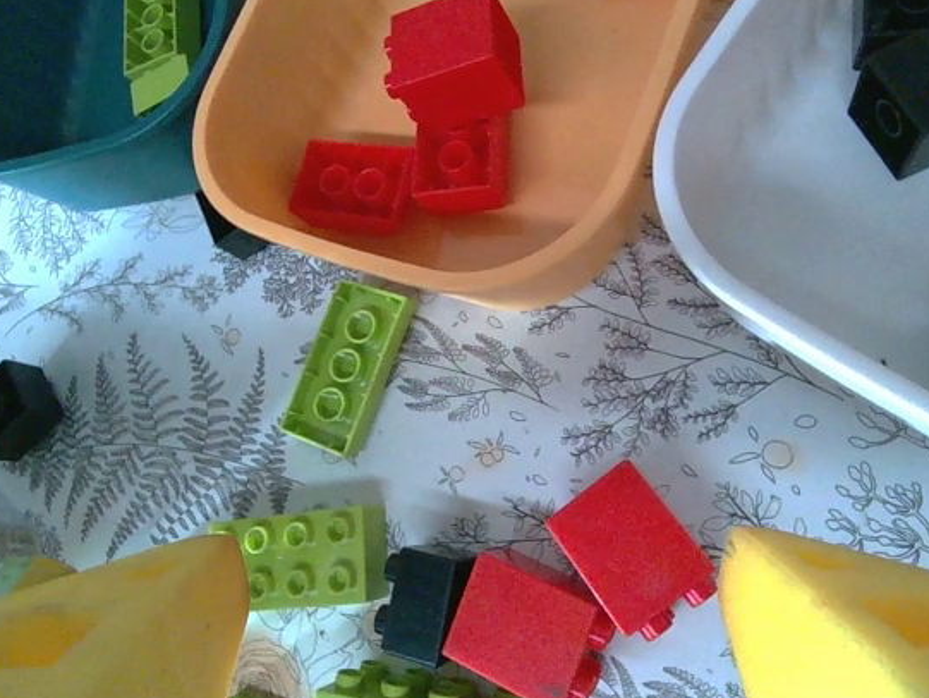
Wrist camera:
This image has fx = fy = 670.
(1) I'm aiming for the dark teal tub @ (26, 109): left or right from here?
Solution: left
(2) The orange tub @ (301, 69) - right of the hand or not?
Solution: no
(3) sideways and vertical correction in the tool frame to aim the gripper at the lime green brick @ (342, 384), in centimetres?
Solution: left 5.2, then down 6.4
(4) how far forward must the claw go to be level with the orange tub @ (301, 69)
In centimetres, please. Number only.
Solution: 22.2
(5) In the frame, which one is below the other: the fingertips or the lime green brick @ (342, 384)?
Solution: the fingertips
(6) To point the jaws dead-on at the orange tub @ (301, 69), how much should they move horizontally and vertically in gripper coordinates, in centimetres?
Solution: left 7.1, then up 4.5
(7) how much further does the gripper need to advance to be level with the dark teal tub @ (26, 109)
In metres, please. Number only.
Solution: 0.285
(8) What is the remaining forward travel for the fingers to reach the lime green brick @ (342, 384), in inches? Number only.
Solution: 6.1
